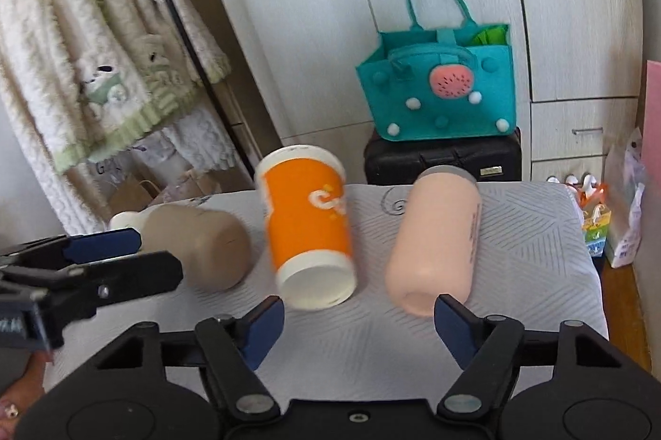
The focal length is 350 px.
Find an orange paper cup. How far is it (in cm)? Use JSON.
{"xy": [308, 224], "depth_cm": 26.9}
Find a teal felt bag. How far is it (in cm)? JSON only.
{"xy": [439, 83], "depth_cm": 58.5}
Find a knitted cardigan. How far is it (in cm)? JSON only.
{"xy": [93, 73], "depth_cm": 53.8}
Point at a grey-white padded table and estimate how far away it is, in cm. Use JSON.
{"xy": [533, 224], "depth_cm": 29.1}
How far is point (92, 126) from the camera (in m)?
0.591
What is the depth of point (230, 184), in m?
1.146
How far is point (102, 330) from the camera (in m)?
0.324
